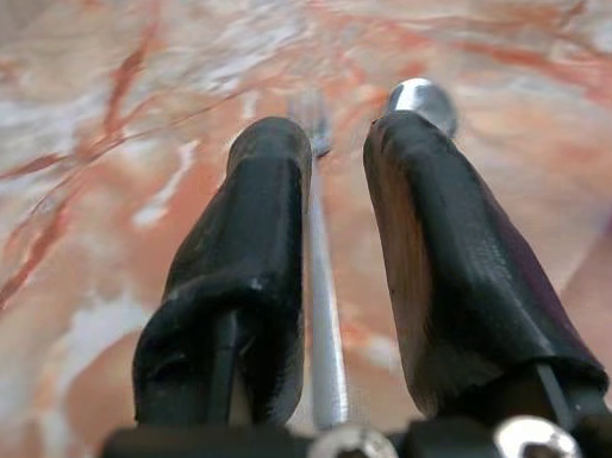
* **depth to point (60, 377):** 0.180 m
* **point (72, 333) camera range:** 0.194 m
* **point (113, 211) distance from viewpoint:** 0.248 m
